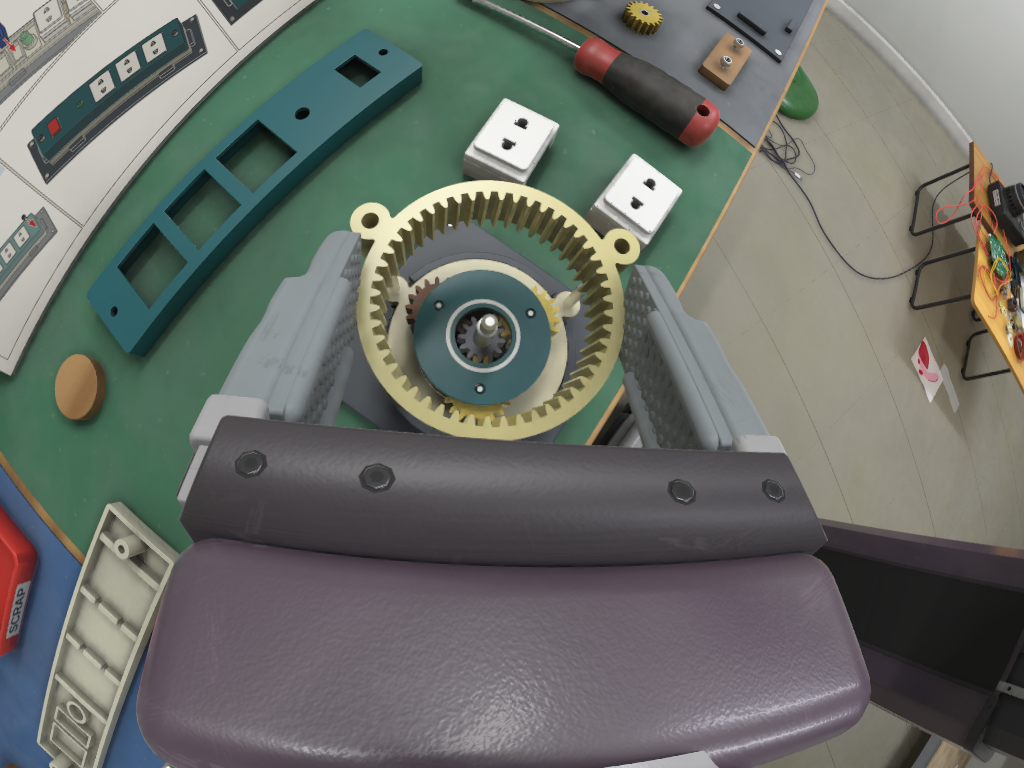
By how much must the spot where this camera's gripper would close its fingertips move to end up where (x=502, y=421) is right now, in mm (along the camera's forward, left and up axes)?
(-7, -2, -42)

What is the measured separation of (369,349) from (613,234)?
0.285 ft

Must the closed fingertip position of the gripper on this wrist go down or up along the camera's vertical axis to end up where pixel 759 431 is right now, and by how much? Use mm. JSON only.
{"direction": "down", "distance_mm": 42}

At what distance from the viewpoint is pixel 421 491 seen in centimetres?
6.1

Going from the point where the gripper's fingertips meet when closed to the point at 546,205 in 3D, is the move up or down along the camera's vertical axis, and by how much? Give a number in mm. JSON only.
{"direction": "up", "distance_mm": 27}

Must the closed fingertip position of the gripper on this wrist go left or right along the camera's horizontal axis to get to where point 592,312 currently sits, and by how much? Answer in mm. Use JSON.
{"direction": "right", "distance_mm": 33}

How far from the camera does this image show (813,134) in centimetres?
137.6

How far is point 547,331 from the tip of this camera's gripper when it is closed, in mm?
60

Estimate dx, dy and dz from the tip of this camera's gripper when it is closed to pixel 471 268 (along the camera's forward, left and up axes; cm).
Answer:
(7.6, 1.4, 2.3)

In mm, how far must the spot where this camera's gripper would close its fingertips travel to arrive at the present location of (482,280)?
56

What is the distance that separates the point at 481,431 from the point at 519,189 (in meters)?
0.079

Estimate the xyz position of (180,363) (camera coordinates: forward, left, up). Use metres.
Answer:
(0.223, 0.181, 0.011)

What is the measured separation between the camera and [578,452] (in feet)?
0.231

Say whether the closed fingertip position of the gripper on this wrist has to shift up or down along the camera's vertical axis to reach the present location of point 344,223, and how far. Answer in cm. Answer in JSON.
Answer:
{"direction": "up", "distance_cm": 5.6}

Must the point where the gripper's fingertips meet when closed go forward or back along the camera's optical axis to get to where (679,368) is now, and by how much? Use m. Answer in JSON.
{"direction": "back", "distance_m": 0.041}

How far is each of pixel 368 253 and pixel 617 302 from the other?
0.084 meters

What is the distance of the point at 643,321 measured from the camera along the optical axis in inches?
5.34

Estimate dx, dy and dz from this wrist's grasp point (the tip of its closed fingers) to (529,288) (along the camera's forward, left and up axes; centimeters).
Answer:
(7.9, -1.4, 1.4)

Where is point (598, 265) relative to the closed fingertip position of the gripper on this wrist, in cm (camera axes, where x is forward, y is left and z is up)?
(0.6, -3.4, 0.8)

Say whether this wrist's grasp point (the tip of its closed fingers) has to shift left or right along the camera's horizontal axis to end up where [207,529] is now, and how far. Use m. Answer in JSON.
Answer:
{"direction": "left", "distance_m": 0.033}
